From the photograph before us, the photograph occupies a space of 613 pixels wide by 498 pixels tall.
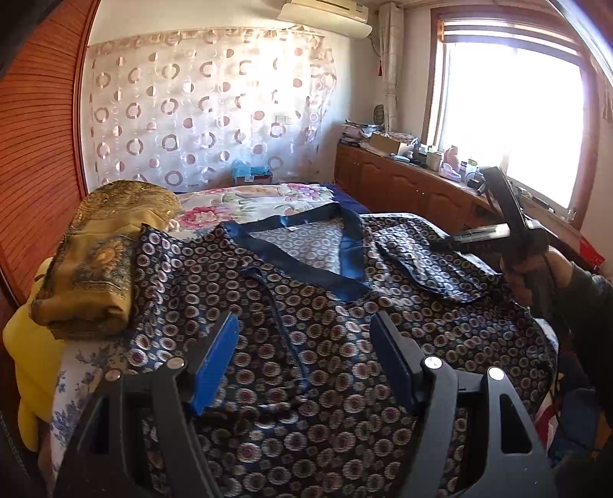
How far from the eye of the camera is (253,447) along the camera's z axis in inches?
5.06

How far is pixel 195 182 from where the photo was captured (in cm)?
185.1

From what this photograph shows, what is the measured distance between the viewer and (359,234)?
41.9cm

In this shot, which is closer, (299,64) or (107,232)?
(107,232)

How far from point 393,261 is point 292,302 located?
0.178m

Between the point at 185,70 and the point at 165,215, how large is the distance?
186.6cm

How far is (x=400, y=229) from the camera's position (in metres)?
0.433

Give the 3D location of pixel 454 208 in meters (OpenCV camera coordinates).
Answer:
(0.924, -0.285, 1.219)

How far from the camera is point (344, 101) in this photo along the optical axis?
1.967m

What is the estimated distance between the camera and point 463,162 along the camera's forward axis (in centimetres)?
134.9

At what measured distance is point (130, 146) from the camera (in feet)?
4.602

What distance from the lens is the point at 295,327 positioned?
24.2 centimetres

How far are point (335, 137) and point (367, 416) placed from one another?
240.7 centimetres

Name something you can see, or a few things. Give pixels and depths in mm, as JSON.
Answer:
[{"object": "blue collar", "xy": [345, 245], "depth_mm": 396}]

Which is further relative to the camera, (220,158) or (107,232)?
(220,158)

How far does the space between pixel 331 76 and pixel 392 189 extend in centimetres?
127.4

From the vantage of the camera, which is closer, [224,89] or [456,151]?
[456,151]

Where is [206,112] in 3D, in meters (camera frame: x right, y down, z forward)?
(-0.815, -1.183, 1.572)
